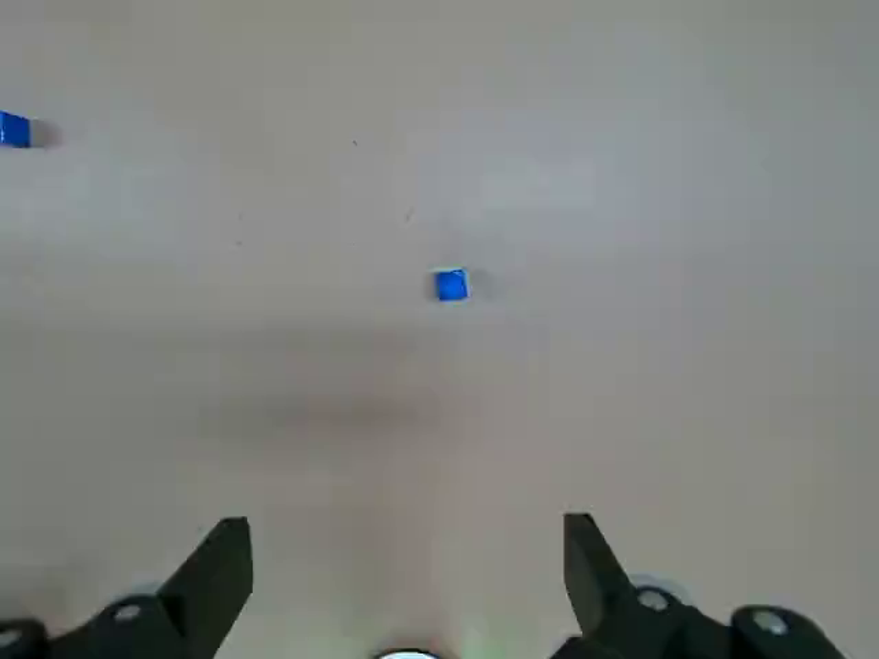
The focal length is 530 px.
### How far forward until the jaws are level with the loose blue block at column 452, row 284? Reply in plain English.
Along the gripper's pointing direction, the loose blue block at column 452, row 284 lies ahead of the fingertips by 41.8 centimetres.

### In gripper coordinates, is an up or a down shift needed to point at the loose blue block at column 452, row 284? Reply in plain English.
To aim directly at the loose blue block at column 452, row 284, the end effector must shift, in its own frame, up.

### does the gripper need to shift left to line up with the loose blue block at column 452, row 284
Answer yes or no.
no

